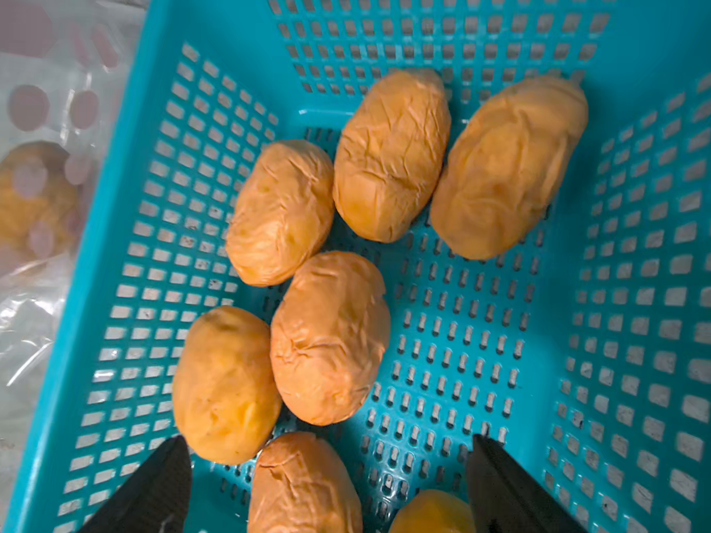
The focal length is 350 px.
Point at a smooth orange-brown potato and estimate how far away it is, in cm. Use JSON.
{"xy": [306, 510], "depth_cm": 17.0}
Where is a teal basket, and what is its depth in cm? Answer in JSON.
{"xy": [614, 347], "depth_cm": 14.2}
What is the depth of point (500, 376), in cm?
19.5
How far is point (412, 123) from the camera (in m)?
0.19
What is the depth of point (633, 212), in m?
0.15
